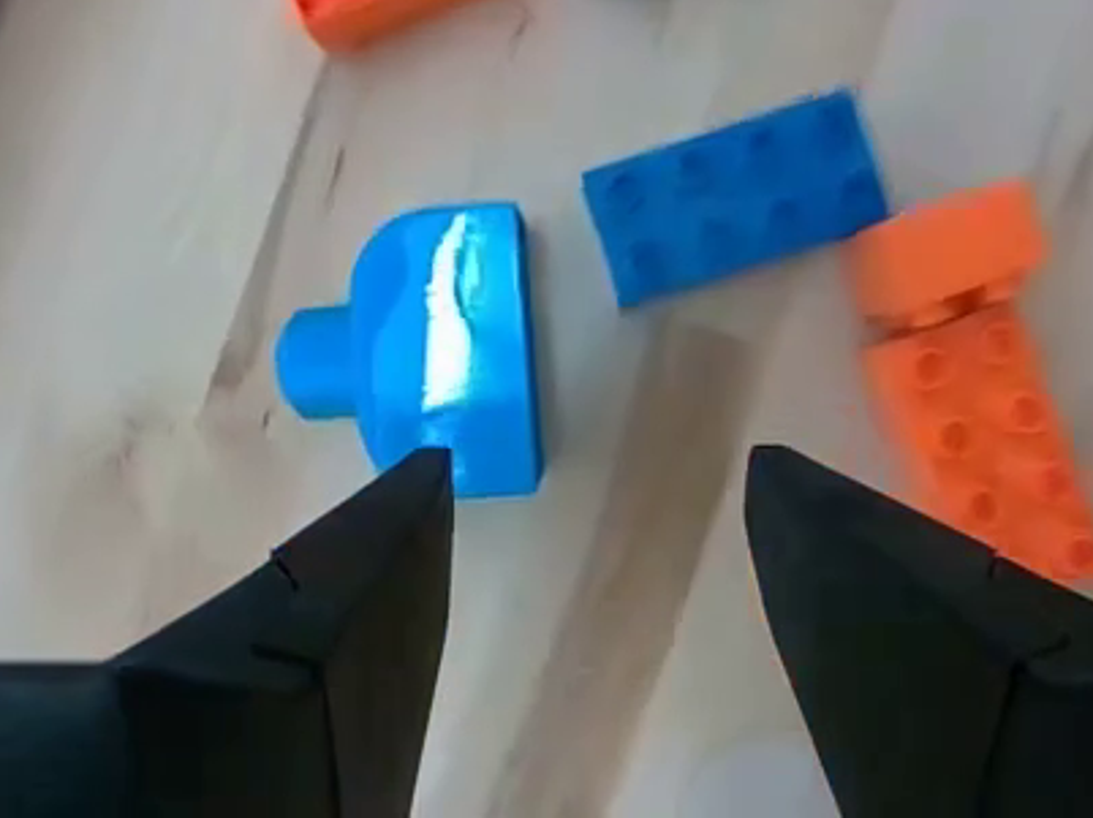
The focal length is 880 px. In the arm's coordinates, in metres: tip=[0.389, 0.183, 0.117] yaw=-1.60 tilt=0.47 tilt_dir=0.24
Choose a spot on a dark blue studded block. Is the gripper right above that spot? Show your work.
Dark blue studded block: at (732, 194)
Where the gripper would land: (618, 459)
Gap right in the image ≈ 0.027 m
Gap up in the image ≈ 0.060 m
Image right, in the arm's axes = (cos(yaw), sin(yaw)) = (cos(-1.60), sin(-1.60)) = (-0.029, -1.000)
Image up, in the arm's axes = (-sin(yaw), cos(yaw)) = (1.000, -0.029)
Move = gap right * image right + gap up * image up = 0.027 * (-0.029, -1.000) + 0.060 * (1.000, -0.029) = (0.059, -0.029) m
New position = tip + move = (0.389, 0.183) + (0.059, -0.029) = (0.448, 0.154) m
Distance to move = sqrt(0.059^2 + (-0.029)^2) = 0.066 m
Lined up (within 0.02 m)? 0.066 >= 0.02, so no
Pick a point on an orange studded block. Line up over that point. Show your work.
Orange studded block: at (969, 384)
Where the gripper would land: (618, 459)
Gap right in the image ≈ 0.078 m
Gap up in the image ≈ 0.017 m
Image right, in the arm's axes = (cos(yaw), sin(yaw)) = (cos(-1.60), sin(-1.60)) = (-0.029, -1.000)
Image up, in the arm's axes = (-sin(yaw), cos(yaw)) = (1.000, -0.029)
Move = gap right * image right + gap up * image up = 0.078 * (-0.029, -1.000) + 0.017 * (1.000, -0.029) = (0.015, -0.078) m
New position = tip + move = (0.389, 0.183) + (0.015, -0.078) = (0.404, 0.105) m
Distance to move = sqrt(0.015^2 + (-0.078)^2) = 0.079 m
Lined up to begin with (within 0.02 m)? 0.079 >= 0.02, so no
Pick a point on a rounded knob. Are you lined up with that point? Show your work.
Rounded knob: at (428, 357)
Where the gripper would land: (618, 459)
Gap right in the image ≈ -0.039 m
Gap up in the image ≈ 0.023 m
Image right, in the arm's axes = (cos(yaw), sin(yaw)) = (cos(-1.60), sin(-1.60)) = (-0.029, -1.000)
Image up, in the arm's axes = (-sin(yaw), cos(yaw)) = (1.000, -0.029)
Move = gap right * image right + gap up * image up = -0.039 * (-0.029, -1.000) + 0.023 * (1.000, -0.029) = (0.024, 0.038) m
New position = tip + move = (0.389, 0.183) + (0.024, 0.038) = (0.413, 0.221) m
Distance to move = sqrt(0.024^2 + 0.038^2) = 0.045 m
Lined up (within 0.02 m)? 0.045 >= 0.02, so no
